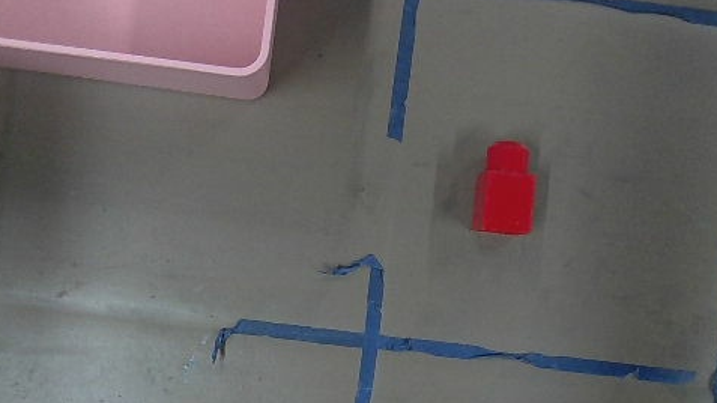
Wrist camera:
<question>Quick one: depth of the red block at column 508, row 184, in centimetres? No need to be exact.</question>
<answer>It's roughly 43 centimetres from the lens.</answer>
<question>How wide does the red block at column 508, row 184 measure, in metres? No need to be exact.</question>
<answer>roughly 0.04 metres</answer>
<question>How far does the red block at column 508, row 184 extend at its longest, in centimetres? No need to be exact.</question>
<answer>Somewhere around 6 centimetres.</answer>
